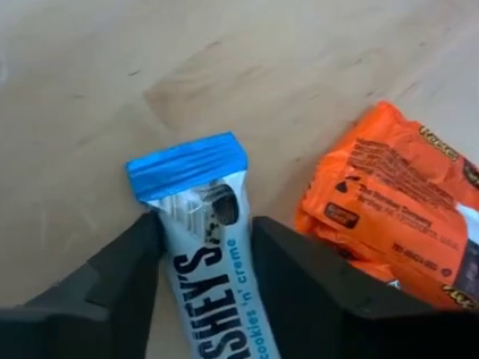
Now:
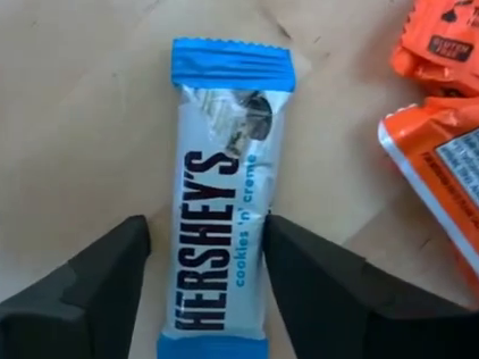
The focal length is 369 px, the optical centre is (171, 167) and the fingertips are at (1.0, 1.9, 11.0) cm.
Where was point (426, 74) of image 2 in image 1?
[322, 233]
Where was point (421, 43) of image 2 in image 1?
[319, 207]
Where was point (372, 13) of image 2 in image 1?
[281, 169]
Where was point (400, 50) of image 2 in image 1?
[301, 212]
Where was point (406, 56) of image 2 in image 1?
[306, 217]
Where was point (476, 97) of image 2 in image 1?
[361, 260]
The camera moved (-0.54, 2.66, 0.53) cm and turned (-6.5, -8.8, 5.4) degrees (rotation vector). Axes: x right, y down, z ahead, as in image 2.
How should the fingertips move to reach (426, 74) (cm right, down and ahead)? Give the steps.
Match in image 1: (322, 233)
Lens distortion: small
With the camera's turn undone = (322, 233) rotated by (6.5, 8.8, -5.4) degrees = (395, 176)
Disparity in y = 176 − 74 = 102 px
Pixels from centre = 176 − 167 = 9 px
Depth = (focal length × move down − pixels from centre × move ahead) ÷ disparity = (369 × 2.66 − 9 × 0.53) ÷ 102 = (981.54 − 4.77) ÷ 102 = 976.77 ÷ 102 = 9.6 cm
Right of the camera = (x − centre x) × depth ÷ focal length = (426 − 171) × 9.6 ÷ 369 = 6.6 cm
Down from the camera = (y − centre y) × depth ÷ focal length = (74 − 167) × 9.6 ÷ 369 = -2.4 cm
Offset = (right, down, depth) − fingertips = (6.6, -2.4, 9.6) − (1.0, 1.9, 11.0) = (5.6, -4.3, -1.4) cm
Between the fingers? no
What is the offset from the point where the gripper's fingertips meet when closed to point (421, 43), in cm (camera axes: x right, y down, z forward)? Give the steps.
Match in image 1: (319, 207)
Lens distortion: small
With the camera's turn undone = (319, 207) rotated by (6.5, 8.8, -5.4) degrees = (390, 149)
Disparity in y = 149 − 43 = 106 px
Pixels from centre = 149 − 167 = -18 px
Depth = (focal length × move down − pixels from centre × move ahead) ÷ disparity = (369 × 2.66 − (-18) × 0.53) ÷ 106 = (981.54 − (-9.54)) ÷ 106 = 991.08 ÷ 106 = 9.3 cm
Right of the camera = (x − centre x) × depth ÷ focal length = (421 − 171) × 9.3 ÷ 369 = 6.3 cm
Down from the camera = (y − centre y) × depth ÷ focal length = (43 − 167) × 9.3 ÷ 369 = -3.1 cm
Offset = (right, down, depth) − fingertips = (6.3, -3.1, 9.3) − (1.0, 1.9, 11.0) = (5.3, -5.0, -1.7) cm
Between the fingers? no
